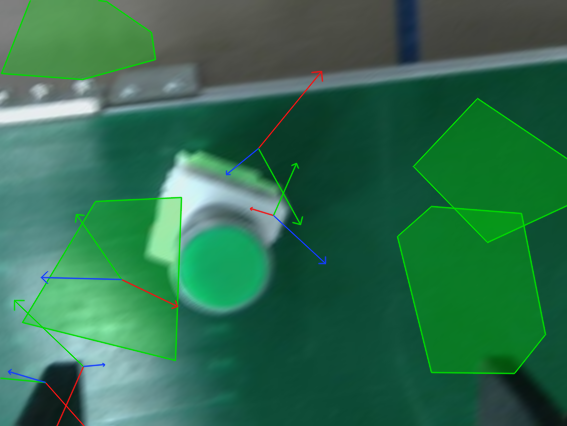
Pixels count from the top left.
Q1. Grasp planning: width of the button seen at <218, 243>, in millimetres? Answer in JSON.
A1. {"answer_mm": 30}

